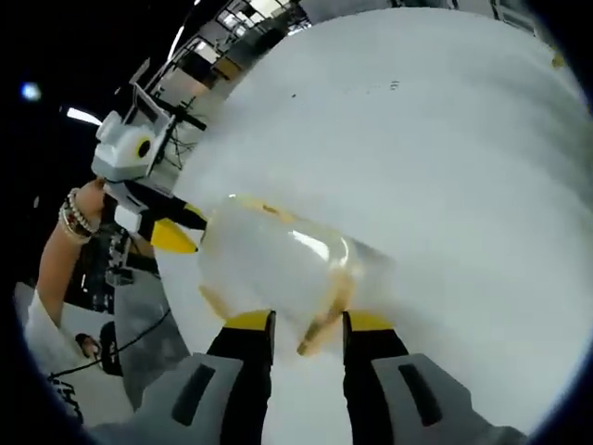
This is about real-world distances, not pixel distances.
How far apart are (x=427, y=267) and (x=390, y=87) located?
253 mm

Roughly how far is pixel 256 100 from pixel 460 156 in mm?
505

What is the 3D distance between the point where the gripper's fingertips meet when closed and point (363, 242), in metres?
0.085

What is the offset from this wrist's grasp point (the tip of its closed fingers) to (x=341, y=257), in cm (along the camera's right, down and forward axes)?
(2.3, -2.6, 5.2)

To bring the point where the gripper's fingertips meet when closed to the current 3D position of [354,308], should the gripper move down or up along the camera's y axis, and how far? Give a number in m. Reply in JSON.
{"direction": "down", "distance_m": 0.022}

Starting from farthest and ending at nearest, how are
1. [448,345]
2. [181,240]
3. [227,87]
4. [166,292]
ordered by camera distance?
[227,87] → [166,292] → [181,240] → [448,345]

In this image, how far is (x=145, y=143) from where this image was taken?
0.155m

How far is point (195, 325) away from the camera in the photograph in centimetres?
30.8

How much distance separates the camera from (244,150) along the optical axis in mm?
377

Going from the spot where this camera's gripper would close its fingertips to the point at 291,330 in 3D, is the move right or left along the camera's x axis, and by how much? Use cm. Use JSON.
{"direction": "left", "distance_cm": 2.5}

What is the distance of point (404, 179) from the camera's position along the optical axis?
7.04 inches

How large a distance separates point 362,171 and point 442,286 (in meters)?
0.147

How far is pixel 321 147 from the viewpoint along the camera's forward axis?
0.255 metres

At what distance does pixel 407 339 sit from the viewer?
13.4 centimetres

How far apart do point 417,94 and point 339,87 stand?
141 millimetres

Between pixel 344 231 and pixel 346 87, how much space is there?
251 millimetres

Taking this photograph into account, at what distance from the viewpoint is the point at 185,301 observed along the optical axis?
349 mm

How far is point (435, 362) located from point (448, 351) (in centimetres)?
1.5

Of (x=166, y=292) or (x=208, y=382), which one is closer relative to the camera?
(x=208, y=382)

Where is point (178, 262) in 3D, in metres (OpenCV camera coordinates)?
(-0.316, 0.092, 0.416)

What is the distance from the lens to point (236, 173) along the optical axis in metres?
0.362

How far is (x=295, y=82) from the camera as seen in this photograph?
0.368 meters

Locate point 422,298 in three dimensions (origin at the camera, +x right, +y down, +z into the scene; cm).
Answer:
(10.2, 6.2, 14.0)

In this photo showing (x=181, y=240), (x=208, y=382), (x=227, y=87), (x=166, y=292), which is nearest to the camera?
(x=208, y=382)

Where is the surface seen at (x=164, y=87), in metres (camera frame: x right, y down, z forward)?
(-4.240, -4.205, 3.663)

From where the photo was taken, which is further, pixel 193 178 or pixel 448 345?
pixel 193 178

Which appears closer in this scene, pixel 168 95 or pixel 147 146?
pixel 147 146
